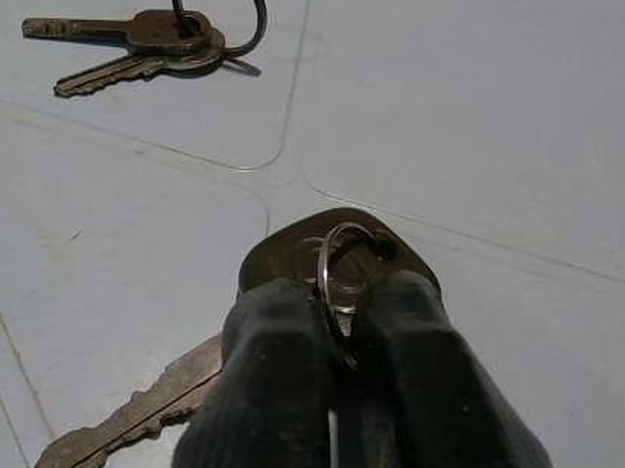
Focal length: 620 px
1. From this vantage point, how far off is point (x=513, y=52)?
19.5 centimetres
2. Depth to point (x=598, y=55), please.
20.3 centimetres
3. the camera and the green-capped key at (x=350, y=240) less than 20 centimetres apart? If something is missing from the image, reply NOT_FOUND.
NOT_FOUND
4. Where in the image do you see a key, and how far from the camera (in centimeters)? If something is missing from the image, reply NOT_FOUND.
(x=134, y=420), 10.1 centimetres
